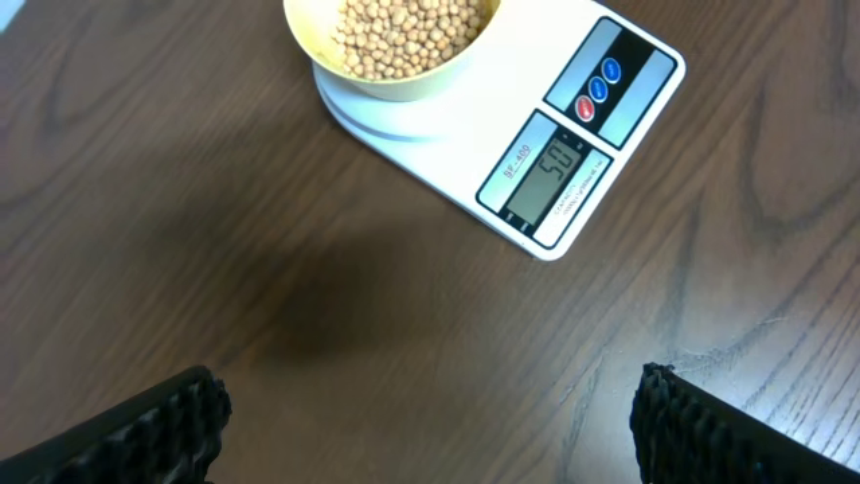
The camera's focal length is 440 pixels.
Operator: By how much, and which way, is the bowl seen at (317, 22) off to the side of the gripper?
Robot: left 6.4 cm
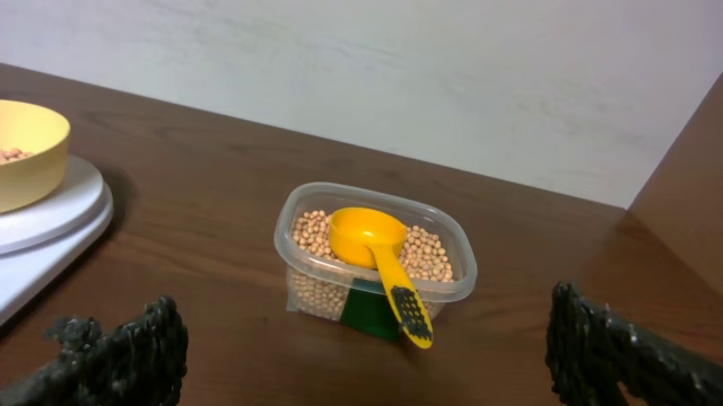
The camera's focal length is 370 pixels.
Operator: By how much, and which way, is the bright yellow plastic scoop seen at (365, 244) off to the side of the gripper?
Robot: right 0.5 cm
